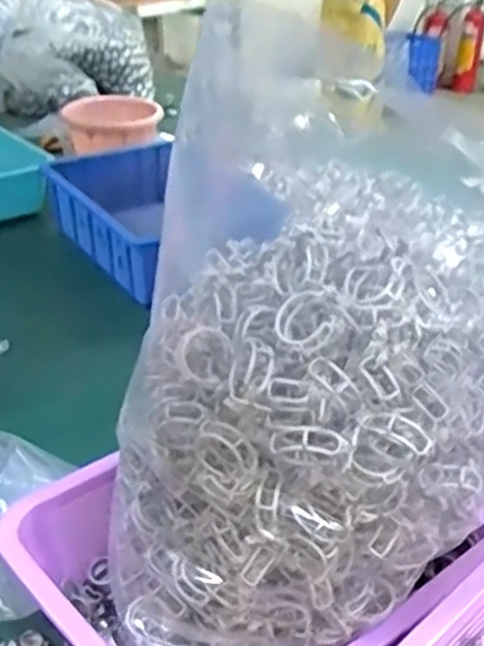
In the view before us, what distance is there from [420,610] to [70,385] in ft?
1.41

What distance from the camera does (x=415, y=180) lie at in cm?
117.9

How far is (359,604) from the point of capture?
350 millimetres

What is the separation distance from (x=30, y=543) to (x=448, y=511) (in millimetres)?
260

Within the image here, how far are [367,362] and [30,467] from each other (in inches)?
11.36

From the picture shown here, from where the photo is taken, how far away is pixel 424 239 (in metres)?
0.94

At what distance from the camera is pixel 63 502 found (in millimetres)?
466

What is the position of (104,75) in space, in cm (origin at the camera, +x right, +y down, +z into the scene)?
(-25.8, -45.0, 151.4)

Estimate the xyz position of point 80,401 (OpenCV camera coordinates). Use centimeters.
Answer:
(-14.9, 7.3, 69.1)

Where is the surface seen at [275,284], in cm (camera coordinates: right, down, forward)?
(1.4, -1.5, 32.4)

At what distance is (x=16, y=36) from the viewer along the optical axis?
4.754ft

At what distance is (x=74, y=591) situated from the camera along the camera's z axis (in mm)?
462

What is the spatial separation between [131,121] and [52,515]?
0.84 m

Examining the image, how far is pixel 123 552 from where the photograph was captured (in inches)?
15.92

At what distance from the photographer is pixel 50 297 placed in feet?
2.87

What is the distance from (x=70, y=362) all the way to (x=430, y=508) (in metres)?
0.49

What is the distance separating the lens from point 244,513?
1.070 feet
